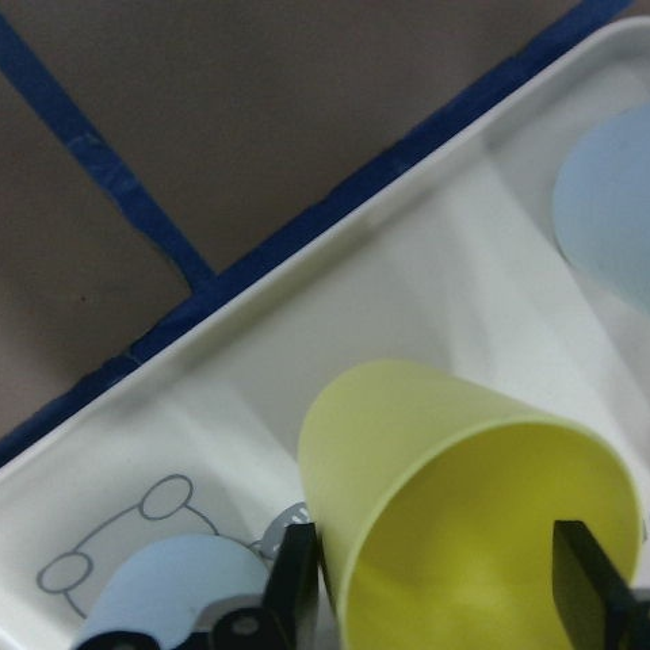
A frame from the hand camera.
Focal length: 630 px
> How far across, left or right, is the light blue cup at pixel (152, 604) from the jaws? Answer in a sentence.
The sideways correction needed to align the end effector with the light blue cup at pixel (152, 604) is 7.4 centimeters to the left.
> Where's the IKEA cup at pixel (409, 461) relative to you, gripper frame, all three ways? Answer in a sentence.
The fingertips will meet the IKEA cup at pixel (409, 461) after a gripper-frame move of 0.7 centimeters to the left, 3.1 centimeters up and 2.1 centimeters back.
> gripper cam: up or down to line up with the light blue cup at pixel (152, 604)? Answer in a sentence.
Per the wrist feed, pointing the jaws at the light blue cup at pixel (152, 604) needs a move down.
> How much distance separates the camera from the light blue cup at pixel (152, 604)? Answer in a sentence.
The distance from the camera to the light blue cup at pixel (152, 604) is 16.7 centimeters.
